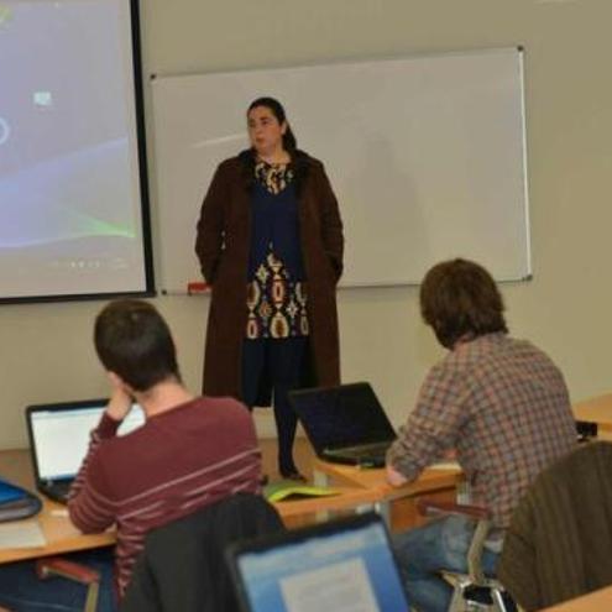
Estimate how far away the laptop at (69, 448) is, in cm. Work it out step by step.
Opposite edges: (25, 420), (144, 420)
True size ≈ 30.4 cm
Size in pixels = 144 - 25 = 119 px
Focal length ≈ 1330 px
Distance = focal length * true size / size in pixels = 1330 * 30.4 / 119 = 339.8 cm
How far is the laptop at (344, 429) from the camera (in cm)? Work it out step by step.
Opposite edges: (300, 424), (391, 424)
True size ≈ 25.5 cm
Size in pixels = 391 - 300 = 91 px
Distance = focal length * true size / size in pixels = 1330 * 25.5 / 91 = 372.7 cm
